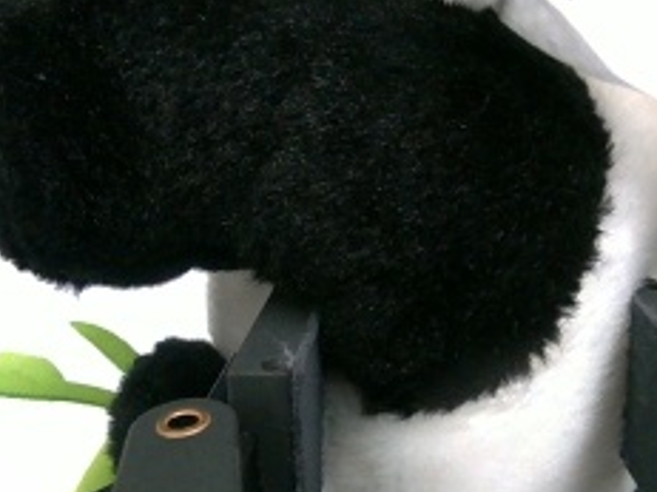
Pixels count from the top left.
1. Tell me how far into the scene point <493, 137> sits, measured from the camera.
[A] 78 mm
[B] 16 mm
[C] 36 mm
A
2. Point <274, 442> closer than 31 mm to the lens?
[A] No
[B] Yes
A
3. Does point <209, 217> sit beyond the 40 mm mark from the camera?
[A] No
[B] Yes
B
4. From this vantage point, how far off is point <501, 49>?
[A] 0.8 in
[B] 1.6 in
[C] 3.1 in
C
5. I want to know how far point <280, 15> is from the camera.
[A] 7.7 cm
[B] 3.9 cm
A
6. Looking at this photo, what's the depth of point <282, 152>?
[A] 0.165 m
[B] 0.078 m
B
